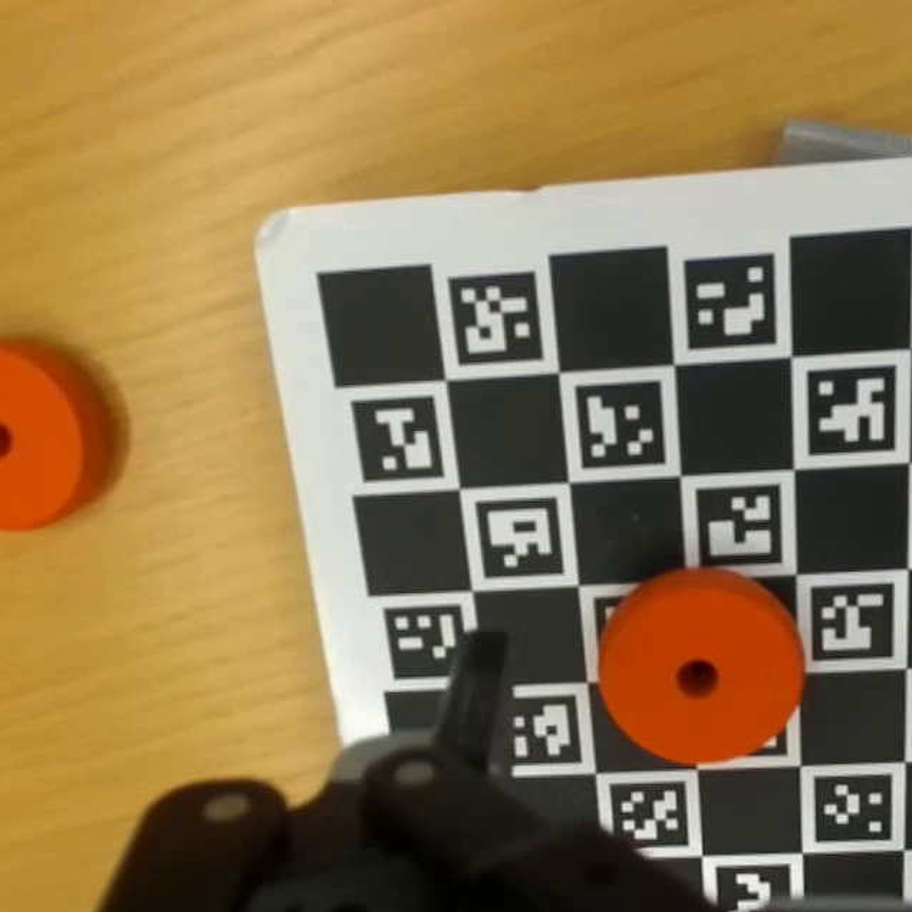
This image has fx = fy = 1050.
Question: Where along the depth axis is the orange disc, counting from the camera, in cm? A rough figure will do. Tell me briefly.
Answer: The depth of the orange disc is 19 cm.

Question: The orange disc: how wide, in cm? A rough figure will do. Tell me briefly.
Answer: The breadth of the orange disc is about 4 cm.

